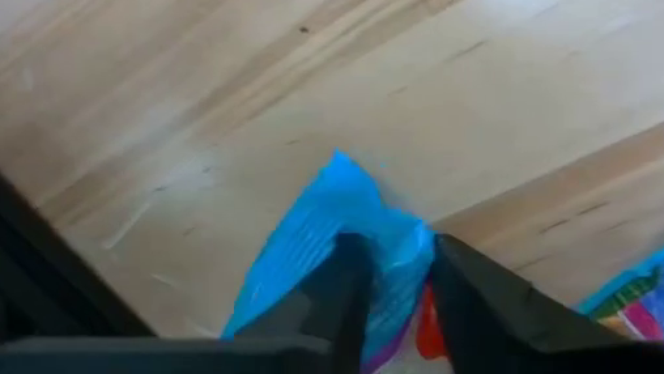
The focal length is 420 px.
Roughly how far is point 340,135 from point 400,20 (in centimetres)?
2.7

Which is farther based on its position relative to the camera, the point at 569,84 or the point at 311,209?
the point at 311,209

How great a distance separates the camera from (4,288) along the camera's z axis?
0.348 ft

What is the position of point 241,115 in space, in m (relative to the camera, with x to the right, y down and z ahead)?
(-0.020, -0.016, 0.095)

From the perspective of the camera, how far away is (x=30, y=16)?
0.093 metres

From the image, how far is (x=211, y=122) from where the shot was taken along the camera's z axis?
9.7cm

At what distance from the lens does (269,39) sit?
0.086 m

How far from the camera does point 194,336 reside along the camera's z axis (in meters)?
0.128

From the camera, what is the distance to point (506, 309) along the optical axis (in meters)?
0.065

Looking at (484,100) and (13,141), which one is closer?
(484,100)

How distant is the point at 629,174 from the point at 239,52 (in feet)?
0.283

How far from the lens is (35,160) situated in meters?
0.110

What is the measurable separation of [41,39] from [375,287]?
3.63 inches

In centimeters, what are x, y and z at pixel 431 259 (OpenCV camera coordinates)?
(2.4, 1.8, 10.2)

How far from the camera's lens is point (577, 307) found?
0.334 feet

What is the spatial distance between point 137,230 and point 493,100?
3.67 inches

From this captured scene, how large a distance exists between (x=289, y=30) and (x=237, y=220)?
0.048 meters

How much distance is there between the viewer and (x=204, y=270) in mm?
117

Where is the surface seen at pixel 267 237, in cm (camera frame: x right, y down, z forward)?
(-1.6, 1.3, 10.8)
